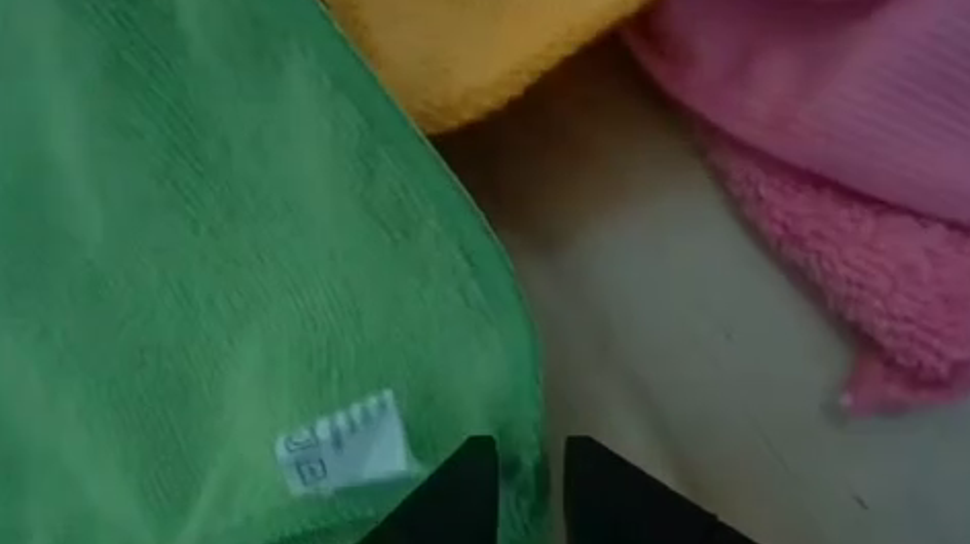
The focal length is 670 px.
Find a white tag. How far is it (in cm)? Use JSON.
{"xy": [340, 444], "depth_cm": 11.9}
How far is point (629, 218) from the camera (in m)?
0.13
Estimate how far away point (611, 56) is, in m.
0.14
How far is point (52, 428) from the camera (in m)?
0.15
